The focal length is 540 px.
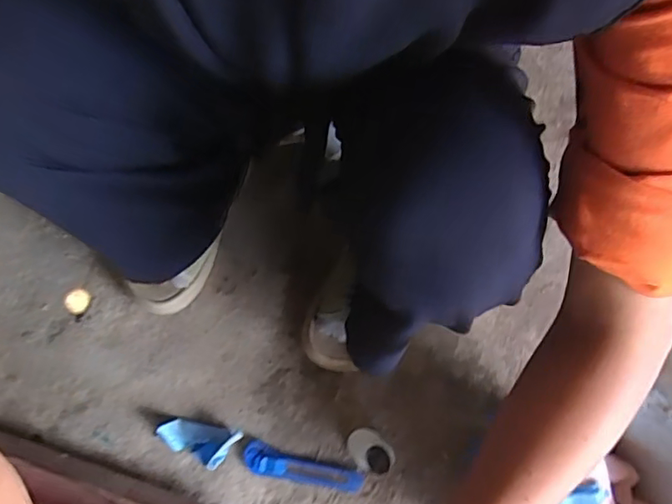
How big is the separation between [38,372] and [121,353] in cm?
10.0

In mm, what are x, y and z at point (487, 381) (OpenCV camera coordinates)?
(179, 153, 651)

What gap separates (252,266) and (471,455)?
1.114 ft

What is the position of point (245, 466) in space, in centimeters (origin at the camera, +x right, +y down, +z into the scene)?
(-10.2, 24.3, 61.1)

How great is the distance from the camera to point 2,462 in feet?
1.092

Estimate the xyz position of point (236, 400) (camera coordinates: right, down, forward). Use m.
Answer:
(-0.116, 0.174, 0.631)

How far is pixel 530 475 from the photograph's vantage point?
296 millimetres

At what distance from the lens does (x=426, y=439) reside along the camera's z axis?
0.633 metres

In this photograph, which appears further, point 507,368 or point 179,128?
point 507,368

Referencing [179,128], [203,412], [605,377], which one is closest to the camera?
[605,377]

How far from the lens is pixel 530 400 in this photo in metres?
0.322

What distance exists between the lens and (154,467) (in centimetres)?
60.8

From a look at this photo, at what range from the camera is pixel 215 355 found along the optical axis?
2.117 feet

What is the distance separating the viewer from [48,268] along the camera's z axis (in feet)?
2.180

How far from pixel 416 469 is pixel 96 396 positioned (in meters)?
0.382

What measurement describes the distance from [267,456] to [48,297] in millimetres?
330

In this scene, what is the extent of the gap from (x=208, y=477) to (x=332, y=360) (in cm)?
19.3

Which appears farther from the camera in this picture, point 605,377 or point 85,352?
point 85,352

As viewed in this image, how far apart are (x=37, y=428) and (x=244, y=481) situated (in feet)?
0.811

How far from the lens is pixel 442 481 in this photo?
2.045 feet

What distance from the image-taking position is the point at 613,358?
0.962 ft

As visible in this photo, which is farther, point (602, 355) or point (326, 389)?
point (326, 389)

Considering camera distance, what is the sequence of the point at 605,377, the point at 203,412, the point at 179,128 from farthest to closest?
the point at 203,412, the point at 179,128, the point at 605,377
